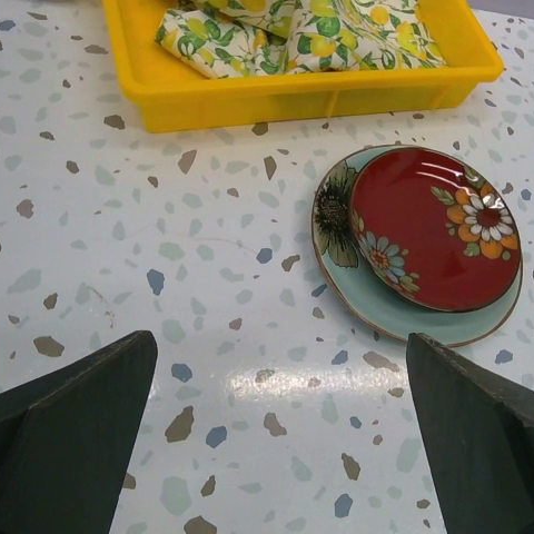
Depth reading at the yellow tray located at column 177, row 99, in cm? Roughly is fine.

It's 34 cm away.

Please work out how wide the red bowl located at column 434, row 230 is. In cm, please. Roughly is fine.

About 16 cm across.

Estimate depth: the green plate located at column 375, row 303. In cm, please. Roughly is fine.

Estimated at 35 cm.

